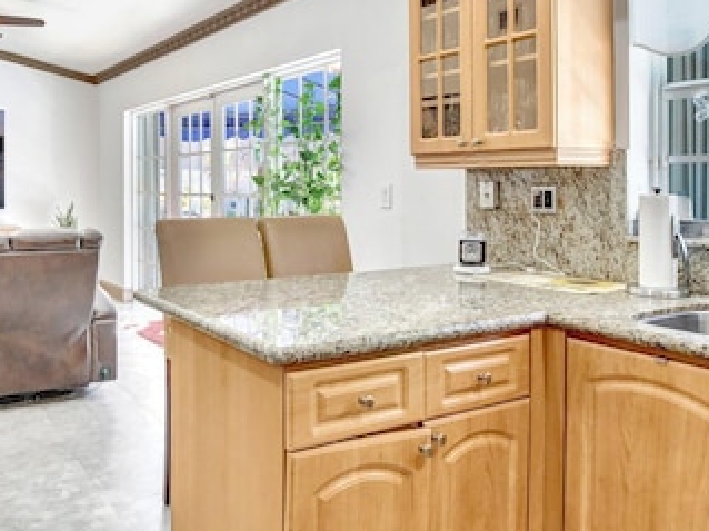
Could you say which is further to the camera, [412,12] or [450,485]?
[412,12]

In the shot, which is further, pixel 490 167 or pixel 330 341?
pixel 490 167

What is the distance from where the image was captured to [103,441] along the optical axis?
3.24m

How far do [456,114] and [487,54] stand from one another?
0.24 m

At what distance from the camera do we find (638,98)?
8.28ft

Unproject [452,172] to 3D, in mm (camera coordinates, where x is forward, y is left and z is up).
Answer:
(3065, -402, 411)

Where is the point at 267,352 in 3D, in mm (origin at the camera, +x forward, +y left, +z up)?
(1467, 189, -181)

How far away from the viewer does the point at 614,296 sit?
90.9 inches

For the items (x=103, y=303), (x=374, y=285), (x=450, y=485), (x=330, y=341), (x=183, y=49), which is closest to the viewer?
(x=330, y=341)

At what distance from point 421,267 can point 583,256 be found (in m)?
0.60

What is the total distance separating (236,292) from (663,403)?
116cm

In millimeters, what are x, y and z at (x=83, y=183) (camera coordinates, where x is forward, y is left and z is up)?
(7317, 3067, 925)

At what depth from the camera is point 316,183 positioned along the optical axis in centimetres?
377

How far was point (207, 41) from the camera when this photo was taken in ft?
15.8

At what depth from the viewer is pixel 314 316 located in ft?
5.95

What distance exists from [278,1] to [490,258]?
209cm

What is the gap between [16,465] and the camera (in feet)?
9.53

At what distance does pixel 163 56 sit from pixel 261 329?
459 centimetres

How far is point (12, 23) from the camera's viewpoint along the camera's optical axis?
4.52m

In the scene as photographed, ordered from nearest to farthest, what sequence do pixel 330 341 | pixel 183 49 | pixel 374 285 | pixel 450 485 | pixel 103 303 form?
pixel 330 341 < pixel 450 485 < pixel 374 285 < pixel 103 303 < pixel 183 49

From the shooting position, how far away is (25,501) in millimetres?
2602

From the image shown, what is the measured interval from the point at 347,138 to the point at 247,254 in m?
1.07

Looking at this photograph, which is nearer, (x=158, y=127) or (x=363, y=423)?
(x=363, y=423)
